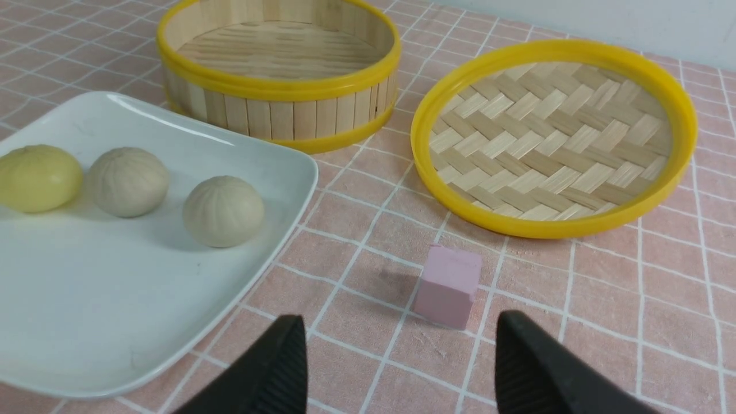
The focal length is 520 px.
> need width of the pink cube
33 millimeters
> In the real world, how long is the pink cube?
47 millimeters
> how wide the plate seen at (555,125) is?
222 millimeters
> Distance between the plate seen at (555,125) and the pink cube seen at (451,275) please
223 millimeters
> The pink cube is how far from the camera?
316 millimeters
